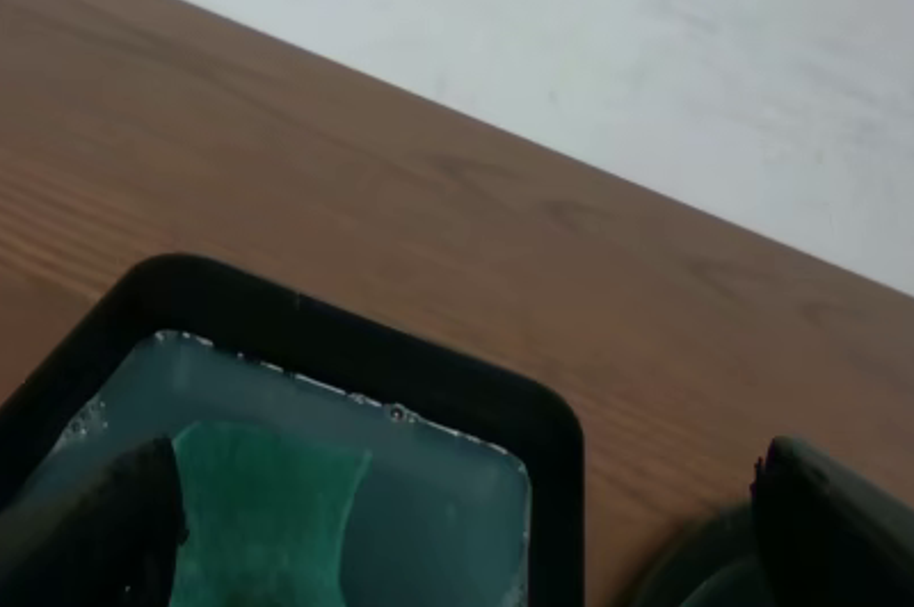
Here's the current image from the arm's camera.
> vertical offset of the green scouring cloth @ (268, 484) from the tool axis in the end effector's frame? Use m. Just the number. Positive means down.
0.134
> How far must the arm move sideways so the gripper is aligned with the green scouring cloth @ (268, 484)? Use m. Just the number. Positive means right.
-0.072
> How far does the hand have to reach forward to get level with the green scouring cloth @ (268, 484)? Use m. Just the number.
0.124
